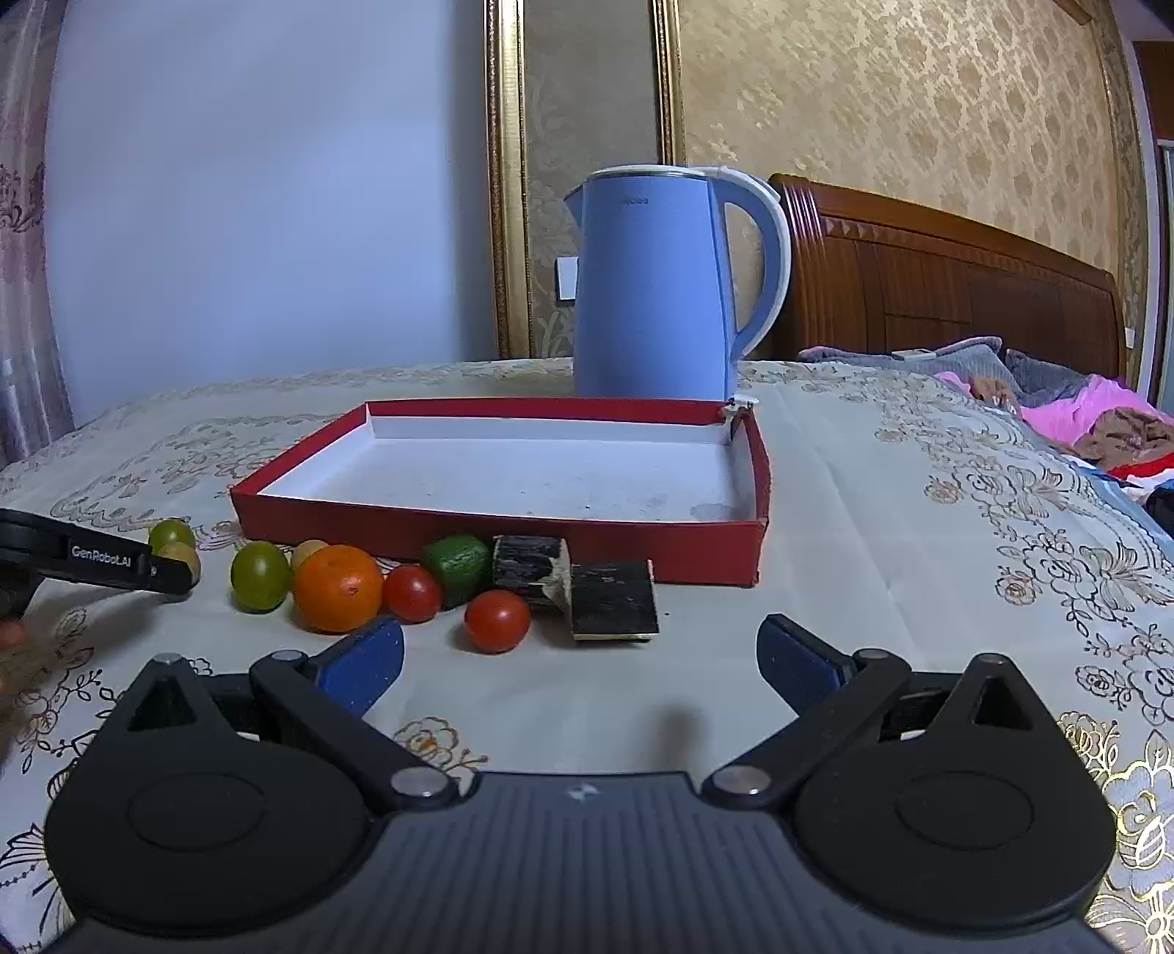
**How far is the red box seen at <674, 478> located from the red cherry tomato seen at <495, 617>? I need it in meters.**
0.189 meters.

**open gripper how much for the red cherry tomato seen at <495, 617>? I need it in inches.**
1.0 inches.

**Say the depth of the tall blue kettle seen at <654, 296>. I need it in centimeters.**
43.8 centimeters.

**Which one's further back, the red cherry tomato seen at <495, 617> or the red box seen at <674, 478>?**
The red box.

